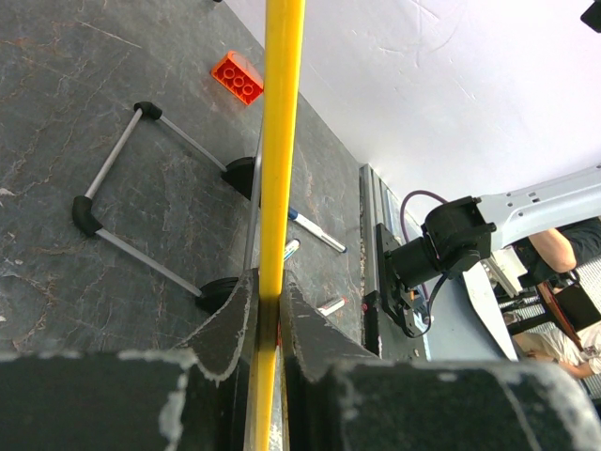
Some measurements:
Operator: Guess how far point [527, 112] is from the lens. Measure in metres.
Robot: 0.780
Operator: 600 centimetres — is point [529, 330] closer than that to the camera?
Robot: yes
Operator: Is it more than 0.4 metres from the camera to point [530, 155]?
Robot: yes
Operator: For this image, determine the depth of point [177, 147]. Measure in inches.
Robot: 14.0
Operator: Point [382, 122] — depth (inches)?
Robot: 31.7
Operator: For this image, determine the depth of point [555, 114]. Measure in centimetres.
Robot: 77.9
